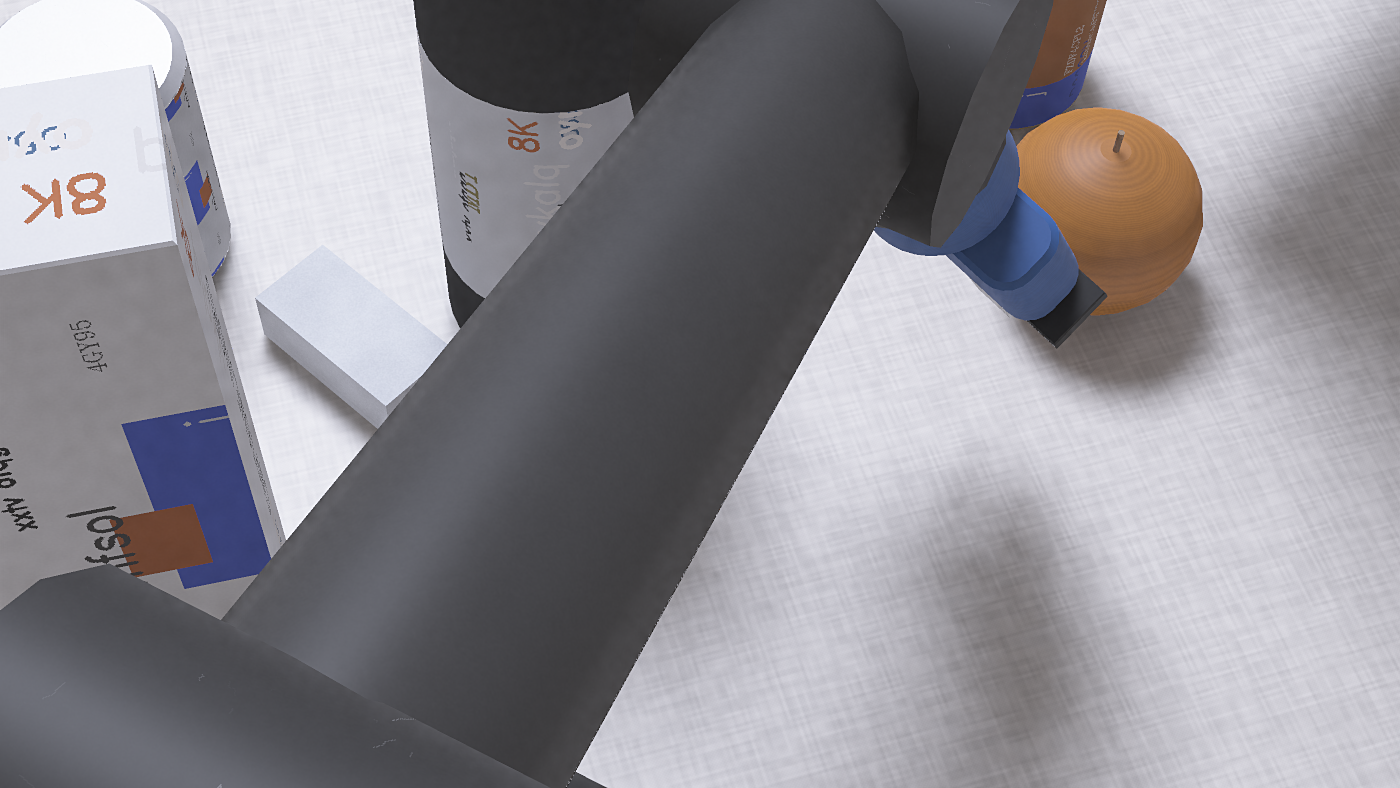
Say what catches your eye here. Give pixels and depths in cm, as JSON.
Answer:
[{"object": "block", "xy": [347, 333], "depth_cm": 77.5}]

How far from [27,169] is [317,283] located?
33.2 cm

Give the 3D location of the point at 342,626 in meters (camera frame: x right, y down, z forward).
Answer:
(-0.051, 0.033, 0.292)

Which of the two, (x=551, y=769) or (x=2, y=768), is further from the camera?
(x=551, y=769)

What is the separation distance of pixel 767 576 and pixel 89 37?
311 mm

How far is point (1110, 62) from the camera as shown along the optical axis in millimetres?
895

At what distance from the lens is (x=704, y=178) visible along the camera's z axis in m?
0.406

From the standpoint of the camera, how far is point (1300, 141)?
87.4 centimetres

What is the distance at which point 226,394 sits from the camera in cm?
51.2

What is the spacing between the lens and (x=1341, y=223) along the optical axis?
85.0 cm

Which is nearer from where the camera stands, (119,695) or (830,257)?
(119,695)

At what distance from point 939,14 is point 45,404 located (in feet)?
0.748

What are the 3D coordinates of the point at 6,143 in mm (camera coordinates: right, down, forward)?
(-154, -56, 459)

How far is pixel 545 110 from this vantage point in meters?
0.666

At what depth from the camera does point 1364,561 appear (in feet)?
2.507

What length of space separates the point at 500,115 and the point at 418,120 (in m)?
0.202

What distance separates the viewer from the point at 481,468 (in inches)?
12.79

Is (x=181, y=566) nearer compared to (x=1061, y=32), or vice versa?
(x=181, y=566)
